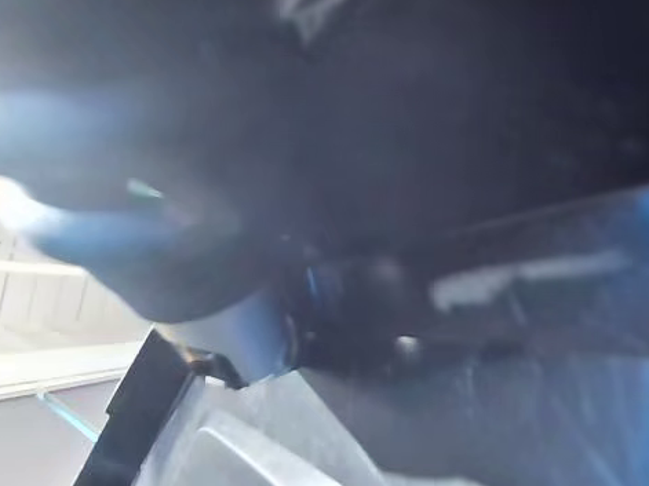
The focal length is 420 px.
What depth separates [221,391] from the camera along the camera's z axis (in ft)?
0.38

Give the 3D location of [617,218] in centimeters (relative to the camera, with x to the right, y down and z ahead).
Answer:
(4.2, -0.4, 5.6)

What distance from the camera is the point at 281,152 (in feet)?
0.21

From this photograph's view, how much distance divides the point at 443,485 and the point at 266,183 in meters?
0.06

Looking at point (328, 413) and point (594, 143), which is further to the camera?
point (328, 413)

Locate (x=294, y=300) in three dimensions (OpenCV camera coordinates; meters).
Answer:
(-0.006, 0.011, 0.081)

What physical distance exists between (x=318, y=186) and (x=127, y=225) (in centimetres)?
2.9

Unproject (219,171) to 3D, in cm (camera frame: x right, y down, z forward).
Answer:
(-1.5, -1.1, 6.2)

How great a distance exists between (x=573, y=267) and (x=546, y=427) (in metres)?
0.02

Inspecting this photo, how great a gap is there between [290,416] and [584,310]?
0.211 feet

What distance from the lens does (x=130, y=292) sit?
69mm

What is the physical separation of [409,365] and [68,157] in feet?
0.20

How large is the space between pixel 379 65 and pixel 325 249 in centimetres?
3.3

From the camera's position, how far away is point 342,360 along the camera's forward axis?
3.35 inches

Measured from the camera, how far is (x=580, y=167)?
5.9 centimetres

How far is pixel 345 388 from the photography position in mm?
84

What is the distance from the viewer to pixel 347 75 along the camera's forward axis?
6.1 cm

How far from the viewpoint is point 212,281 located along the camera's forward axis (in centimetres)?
7.1

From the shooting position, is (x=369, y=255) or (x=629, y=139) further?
(x=369, y=255)

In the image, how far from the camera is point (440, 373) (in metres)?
0.07
